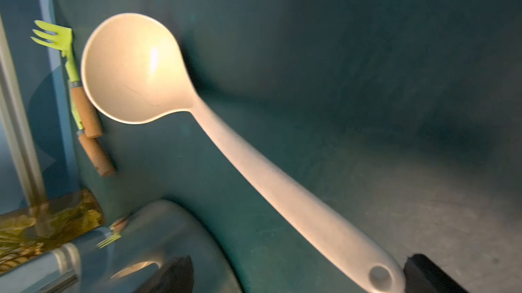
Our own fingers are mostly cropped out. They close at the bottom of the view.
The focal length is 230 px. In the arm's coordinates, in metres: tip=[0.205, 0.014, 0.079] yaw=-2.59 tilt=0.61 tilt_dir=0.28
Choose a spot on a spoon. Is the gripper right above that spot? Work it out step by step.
Spoon: at (285, 203)
Spot straight below the gripper: (317, 246)
Gap right in the picture ≈ -0.023 m
Gap up in the picture ≈ 0.012 m
Picture right, in the arm's axes = (cos(yaw), sin(yaw)) = (cos(-2.59), sin(-2.59)) = (-0.852, -0.524)
Picture up, in the arm's axes = (-sin(yaw), cos(yaw)) = (0.524, -0.852)
Move = gap right × picture right + gap up × picture up = -0.023 × (-0.852, -0.524) + 0.012 × (0.524, -0.852) = (0.026, 0.002) m
Target = tip + move = (0.205, 0.014) + (0.026, 0.002) = (0.231, 0.016) m
Distance to move = √(0.026² + 0.002²) = 0.026 m
Lined up (within 0.02 m)? 0.026 ≥ 0.02, so no
